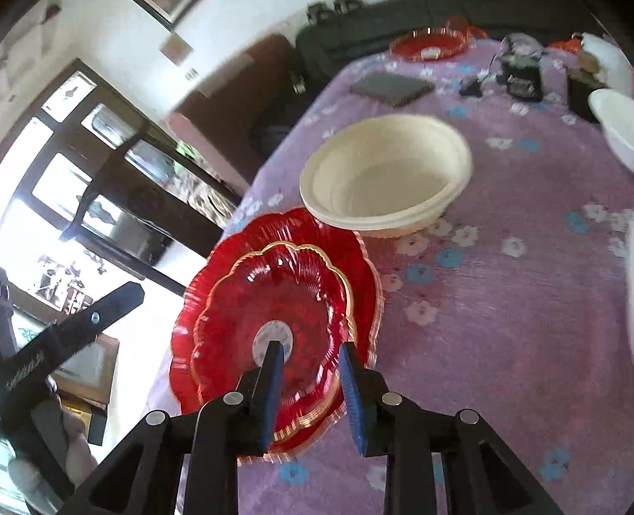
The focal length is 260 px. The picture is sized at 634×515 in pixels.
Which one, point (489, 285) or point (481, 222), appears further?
point (481, 222)

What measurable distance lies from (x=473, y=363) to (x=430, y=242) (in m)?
0.10

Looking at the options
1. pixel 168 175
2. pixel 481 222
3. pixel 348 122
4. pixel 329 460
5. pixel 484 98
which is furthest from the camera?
pixel 168 175

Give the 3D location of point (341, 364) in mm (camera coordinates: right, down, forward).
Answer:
(11, 47, 107)

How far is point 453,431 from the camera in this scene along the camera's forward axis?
0.06 metres

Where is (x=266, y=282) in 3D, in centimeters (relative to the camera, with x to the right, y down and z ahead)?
(-4.6, 2.3, 23.6)

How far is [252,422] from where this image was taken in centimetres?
6.6

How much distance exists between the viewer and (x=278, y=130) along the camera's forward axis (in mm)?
1144

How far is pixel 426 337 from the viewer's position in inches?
6.10

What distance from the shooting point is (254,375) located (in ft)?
0.30

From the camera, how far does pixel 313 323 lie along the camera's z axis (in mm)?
198

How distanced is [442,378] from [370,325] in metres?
0.06

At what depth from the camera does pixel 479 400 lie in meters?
0.12

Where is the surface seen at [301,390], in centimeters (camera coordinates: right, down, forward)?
(-1.1, 9.5, 16.9)

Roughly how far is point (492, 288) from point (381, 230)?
89 mm

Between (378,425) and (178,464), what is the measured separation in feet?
0.21

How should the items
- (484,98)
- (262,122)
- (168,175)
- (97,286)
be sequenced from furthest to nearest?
(97,286)
(168,175)
(262,122)
(484,98)

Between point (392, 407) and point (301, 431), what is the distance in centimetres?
8.4

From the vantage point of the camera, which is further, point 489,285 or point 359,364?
point 489,285

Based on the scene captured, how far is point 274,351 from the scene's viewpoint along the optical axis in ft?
0.35

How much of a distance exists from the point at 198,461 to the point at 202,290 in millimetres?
217

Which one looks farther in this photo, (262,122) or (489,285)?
(262,122)

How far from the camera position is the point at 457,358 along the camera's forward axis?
0.14 meters
